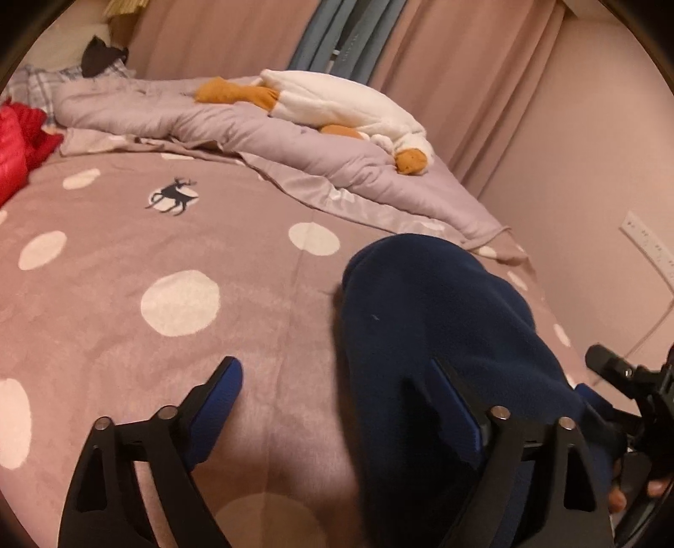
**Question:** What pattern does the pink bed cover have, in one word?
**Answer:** Spots

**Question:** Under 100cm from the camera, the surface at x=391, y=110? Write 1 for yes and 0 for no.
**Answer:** 1

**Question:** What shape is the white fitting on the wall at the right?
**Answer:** A long, narrow rectangle

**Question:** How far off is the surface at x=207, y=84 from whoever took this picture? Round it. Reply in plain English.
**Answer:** The depth is 54cm.

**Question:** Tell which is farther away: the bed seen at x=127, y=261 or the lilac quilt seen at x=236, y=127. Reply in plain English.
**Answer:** That's the lilac quilt.

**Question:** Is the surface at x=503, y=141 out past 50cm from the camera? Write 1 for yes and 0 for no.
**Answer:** 1

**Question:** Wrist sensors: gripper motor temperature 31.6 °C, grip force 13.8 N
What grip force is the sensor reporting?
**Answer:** The grip force is 13.8 N.

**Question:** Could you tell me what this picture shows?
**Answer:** A black gripper is held over a bed with a pink cover, with a dark blue piece of fabric in front and a folded quilt and a white and orange plush toy further back.

